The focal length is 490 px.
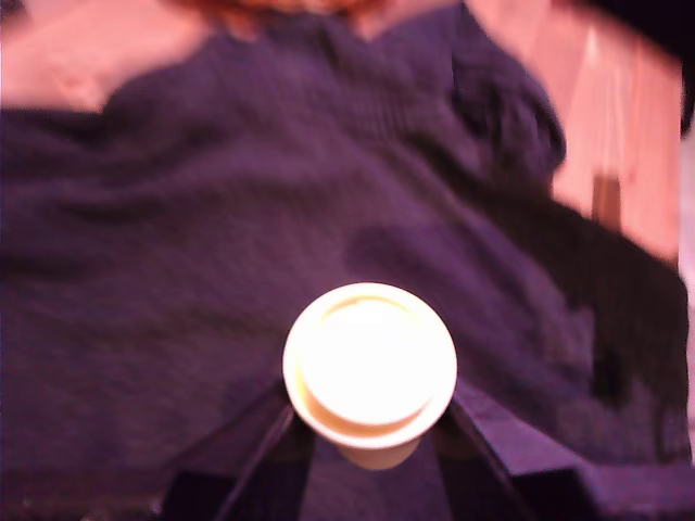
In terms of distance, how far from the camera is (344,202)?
270mm

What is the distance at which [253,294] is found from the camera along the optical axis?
24.9 cm

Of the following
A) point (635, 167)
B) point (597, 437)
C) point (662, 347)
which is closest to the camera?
point (597, 437)

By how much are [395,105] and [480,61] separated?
8.7 cm

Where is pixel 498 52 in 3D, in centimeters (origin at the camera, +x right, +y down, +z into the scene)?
(10.3, -14.8, 34.4)

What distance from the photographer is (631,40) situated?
18.43 inches

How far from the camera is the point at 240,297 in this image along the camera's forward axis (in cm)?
24.8

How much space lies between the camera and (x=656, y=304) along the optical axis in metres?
0.267

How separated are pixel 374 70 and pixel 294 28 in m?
0.067

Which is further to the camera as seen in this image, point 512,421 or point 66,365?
point 66,365

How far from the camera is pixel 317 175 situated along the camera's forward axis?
0.893ft

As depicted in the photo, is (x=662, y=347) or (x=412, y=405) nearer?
(x=412, y=405)

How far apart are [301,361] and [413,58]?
26.0cm

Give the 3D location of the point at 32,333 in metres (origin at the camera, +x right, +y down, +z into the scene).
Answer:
(-0.151, 0.033, 0.233)

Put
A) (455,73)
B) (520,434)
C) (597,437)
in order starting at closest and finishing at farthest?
(520,434) < (597,437) < (455,73)

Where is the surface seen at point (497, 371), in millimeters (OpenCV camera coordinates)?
(71, 52, 238)

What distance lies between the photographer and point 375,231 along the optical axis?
267mm

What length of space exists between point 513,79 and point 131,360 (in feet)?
0.932

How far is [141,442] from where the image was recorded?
0.208 metres

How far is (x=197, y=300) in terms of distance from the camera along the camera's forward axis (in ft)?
0.805

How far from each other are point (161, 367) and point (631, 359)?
0.231 m

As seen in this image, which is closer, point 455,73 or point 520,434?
point 520,434

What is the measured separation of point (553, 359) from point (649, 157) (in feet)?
0.695
